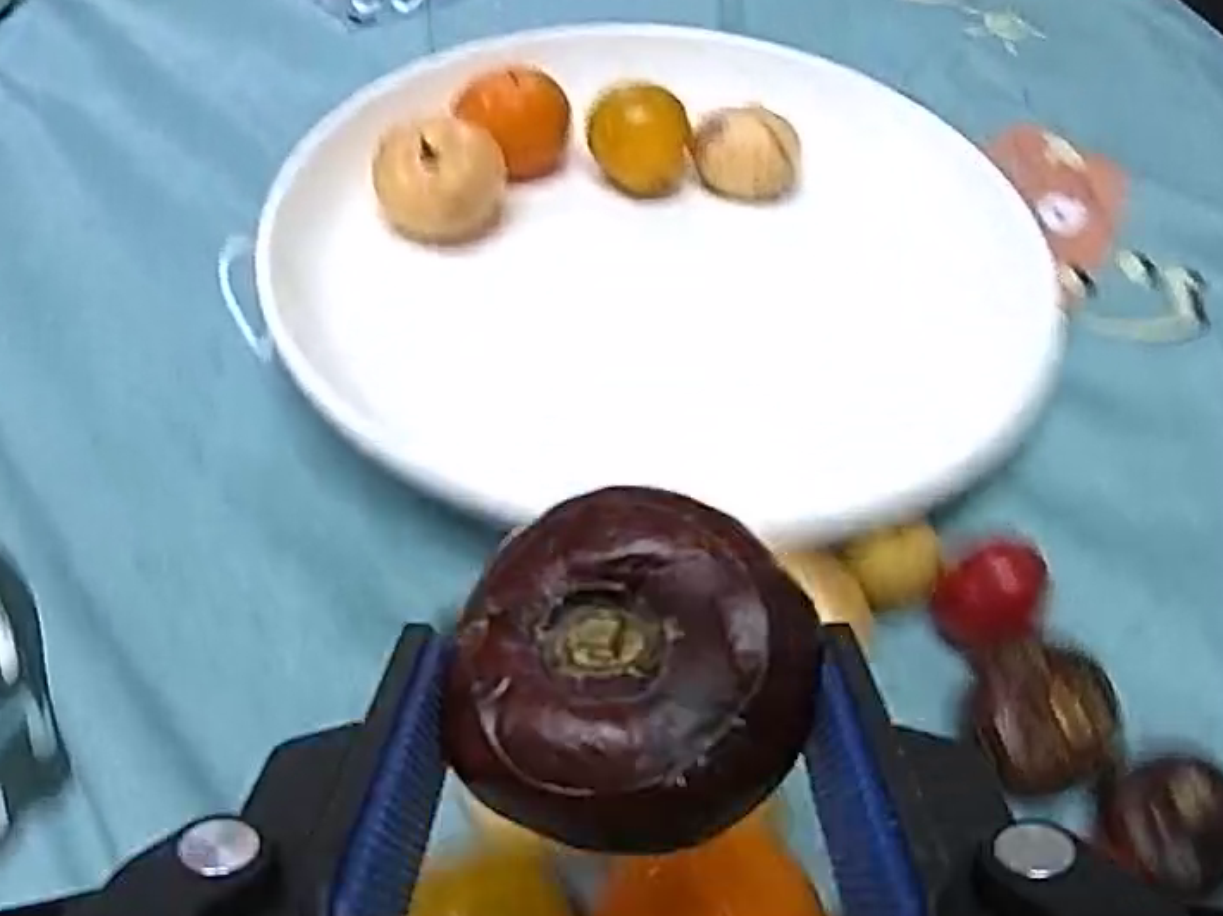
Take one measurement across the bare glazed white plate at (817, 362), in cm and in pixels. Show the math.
Actual span ~ 25.0 cm
Edges: (255, 247), (1058, 312)
Span in pixels = sqrt((1058 - 255)**2 + (312 - 247)**2) = 806 px
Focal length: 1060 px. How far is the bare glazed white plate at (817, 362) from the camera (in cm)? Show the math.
Distance = focal length * actual span / span in pixels = 1060 * 25.0 / 806 = 32.9 cm
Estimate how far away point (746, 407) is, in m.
0.314
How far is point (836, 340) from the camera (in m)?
0.337
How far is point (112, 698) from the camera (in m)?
0.231
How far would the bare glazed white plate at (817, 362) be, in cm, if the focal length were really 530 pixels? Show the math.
Distance = focal length * actual span / span in pixels = 530 * 25.0 / 806 = 16.4 cm
